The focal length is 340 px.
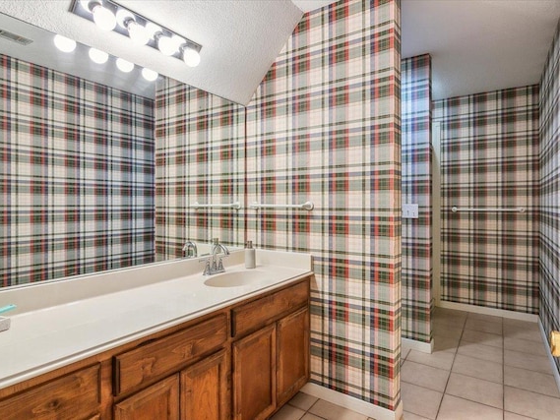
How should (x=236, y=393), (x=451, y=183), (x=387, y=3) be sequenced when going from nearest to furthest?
(x=236, y=393) → (x=387, y=3) → (x=451, y=183)

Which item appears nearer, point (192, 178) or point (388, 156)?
point (388, 156)

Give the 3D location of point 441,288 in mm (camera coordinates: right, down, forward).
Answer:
(1849, 901, 3808)

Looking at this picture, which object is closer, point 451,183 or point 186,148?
point 186,148

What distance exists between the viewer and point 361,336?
190 centimetres

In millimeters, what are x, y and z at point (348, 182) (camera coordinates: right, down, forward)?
(399, -159, 1943)

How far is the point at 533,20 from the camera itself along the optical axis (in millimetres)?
2159

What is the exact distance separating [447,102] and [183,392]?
12.6 ft

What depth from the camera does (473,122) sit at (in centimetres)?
360

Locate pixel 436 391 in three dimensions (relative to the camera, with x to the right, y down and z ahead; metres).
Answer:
(0.98, 1.14, 2.09)

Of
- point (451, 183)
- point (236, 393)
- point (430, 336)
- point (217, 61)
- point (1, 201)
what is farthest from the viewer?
point (451, 183)

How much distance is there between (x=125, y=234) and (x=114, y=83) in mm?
726

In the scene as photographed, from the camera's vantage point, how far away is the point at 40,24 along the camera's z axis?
1.46 m

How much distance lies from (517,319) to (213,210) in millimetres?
3251

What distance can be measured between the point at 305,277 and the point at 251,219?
578 mm

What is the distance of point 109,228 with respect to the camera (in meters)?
1.60

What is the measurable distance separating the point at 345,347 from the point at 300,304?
1.19 feet

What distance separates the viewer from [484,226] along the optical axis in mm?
3565

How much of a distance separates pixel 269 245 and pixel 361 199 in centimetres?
71

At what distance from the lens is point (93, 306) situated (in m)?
1.40

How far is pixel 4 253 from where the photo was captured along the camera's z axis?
131 centimetres

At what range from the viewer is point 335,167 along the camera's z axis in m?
1.99
